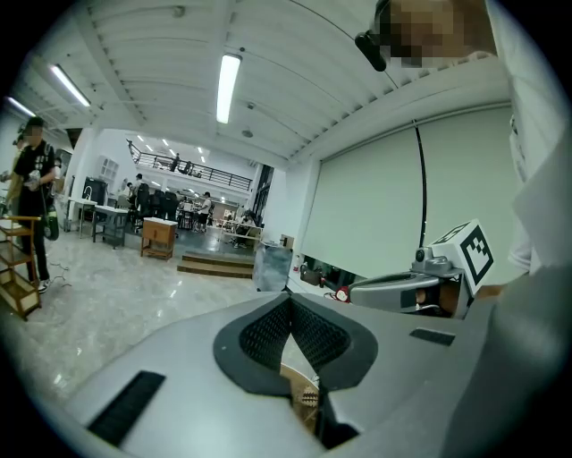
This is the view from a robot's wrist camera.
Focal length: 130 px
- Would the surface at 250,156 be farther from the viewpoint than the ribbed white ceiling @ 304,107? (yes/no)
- yes
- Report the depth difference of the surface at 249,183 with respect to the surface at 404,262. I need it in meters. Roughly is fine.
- 3.8 m
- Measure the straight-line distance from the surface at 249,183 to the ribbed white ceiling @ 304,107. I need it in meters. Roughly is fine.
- 3.6 m
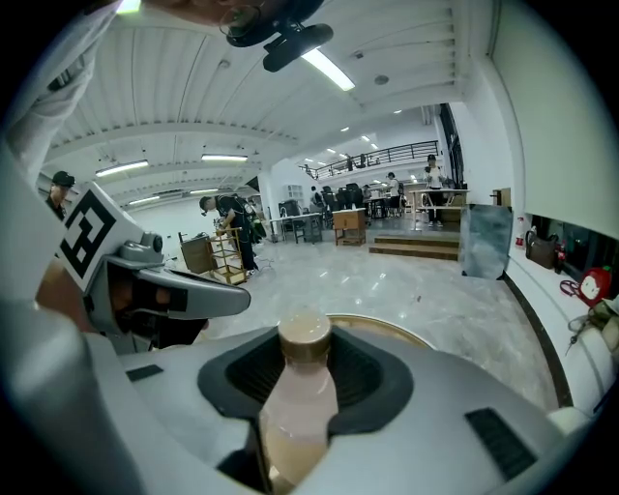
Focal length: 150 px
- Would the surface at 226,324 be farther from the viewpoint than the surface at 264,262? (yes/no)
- no
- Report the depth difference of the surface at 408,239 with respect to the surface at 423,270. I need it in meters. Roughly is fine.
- 0.7 m
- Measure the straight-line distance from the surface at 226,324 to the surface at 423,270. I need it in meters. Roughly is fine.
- 2.2 m
